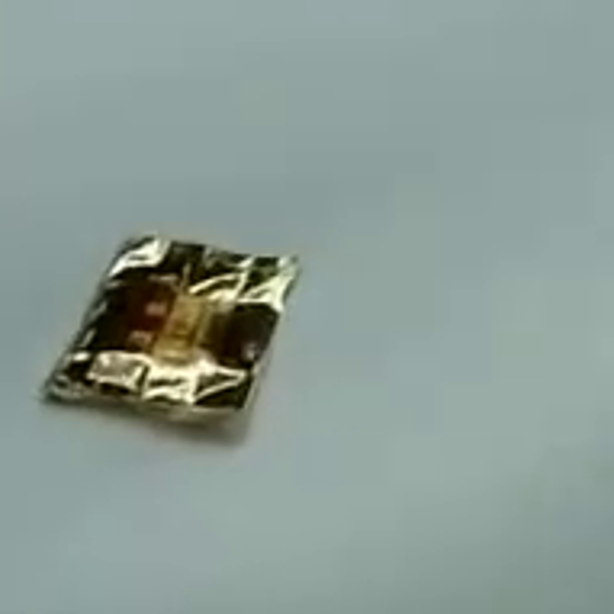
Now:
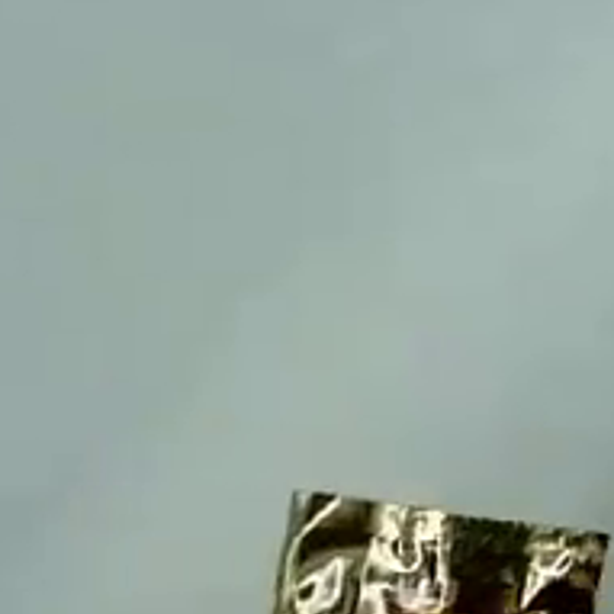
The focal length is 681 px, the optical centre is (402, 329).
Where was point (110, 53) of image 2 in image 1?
[59, 39]
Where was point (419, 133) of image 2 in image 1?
[153, 89]
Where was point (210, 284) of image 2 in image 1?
[22, 135]
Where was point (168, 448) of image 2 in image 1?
out of view
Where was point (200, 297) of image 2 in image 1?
[15, 139]
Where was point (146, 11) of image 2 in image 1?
[88, 23]
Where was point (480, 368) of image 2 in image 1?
[94, 183]
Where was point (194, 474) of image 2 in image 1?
out of view
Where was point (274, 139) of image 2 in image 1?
[92, 84]
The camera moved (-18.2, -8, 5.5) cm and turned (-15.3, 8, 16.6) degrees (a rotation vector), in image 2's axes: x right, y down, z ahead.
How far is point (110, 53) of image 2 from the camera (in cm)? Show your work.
Match in image 1: (59, 39)
Lens distortion: too large to triangulate
Estimated depth ≈ 17.7 cm
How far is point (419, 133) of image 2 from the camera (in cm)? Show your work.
Match in image 1: (153, 89)
Lens distortion: too large to triangulate
Estimated depth ≈ 16.3 cm
